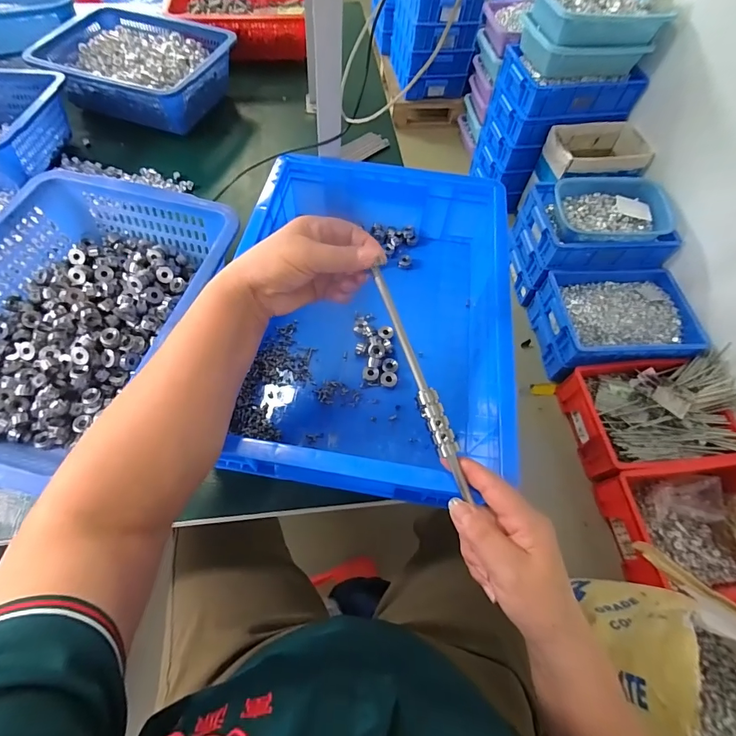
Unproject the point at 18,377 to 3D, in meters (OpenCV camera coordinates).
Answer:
(-0.384, 0.009, 0.424)

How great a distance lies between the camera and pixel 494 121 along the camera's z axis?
163.0 cm

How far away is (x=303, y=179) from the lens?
538 millimetres

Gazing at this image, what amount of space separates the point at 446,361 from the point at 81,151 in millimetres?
730

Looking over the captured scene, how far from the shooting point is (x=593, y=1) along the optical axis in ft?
4.01

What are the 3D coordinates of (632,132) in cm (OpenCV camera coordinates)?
(104.1, -93.7, 157.7)

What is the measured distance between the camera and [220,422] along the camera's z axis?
1.069ft

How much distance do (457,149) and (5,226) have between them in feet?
7.35

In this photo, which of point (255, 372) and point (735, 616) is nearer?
point (255, 372)

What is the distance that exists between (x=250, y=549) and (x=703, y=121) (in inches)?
79.25

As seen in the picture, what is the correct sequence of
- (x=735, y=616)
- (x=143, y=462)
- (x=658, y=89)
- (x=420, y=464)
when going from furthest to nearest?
1. (x=658, y=89)
2. (x=735, y=616)
3. (x=420, y=464)
4. (x=143, y=462)

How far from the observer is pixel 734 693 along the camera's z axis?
747mm

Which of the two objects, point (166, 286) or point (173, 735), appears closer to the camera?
point (173, 735)

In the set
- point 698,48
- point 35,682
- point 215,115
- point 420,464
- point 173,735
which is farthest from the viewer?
point 698,48

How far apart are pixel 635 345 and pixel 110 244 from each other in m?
1.44

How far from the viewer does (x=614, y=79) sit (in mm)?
1397

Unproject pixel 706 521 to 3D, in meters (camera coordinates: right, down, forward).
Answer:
(0.932, 0.419, 1.173)

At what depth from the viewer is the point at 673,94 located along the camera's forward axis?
1.46 meters

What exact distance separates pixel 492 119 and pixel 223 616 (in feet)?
6.24

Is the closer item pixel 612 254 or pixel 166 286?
pixel 166 286

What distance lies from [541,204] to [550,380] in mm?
623

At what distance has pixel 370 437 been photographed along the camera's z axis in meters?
0.46

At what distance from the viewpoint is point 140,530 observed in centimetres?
27.4
